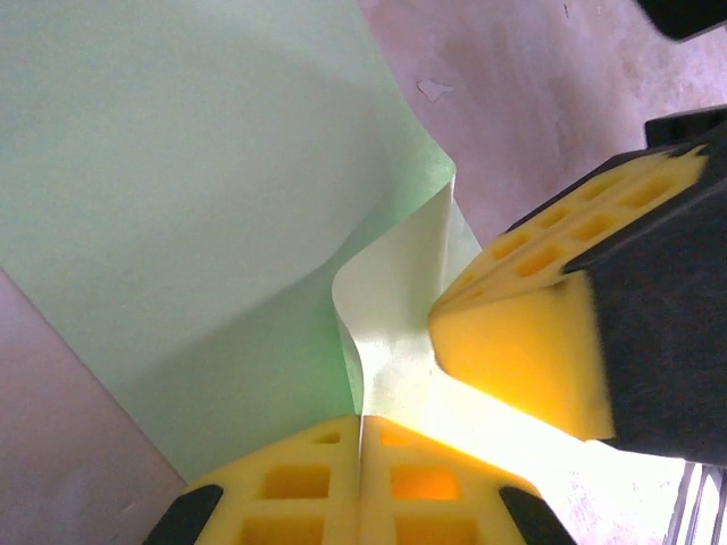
**please estimate depth for pixel column 521, row 253
(in inches)**
4 inches

**What's the distance from my viewpoint to the sheet near column 205, row 170? (in inches)**
3 inches

**Find the distance between pixel column 377, row 378 and the camera. (in inches)**
4 inches

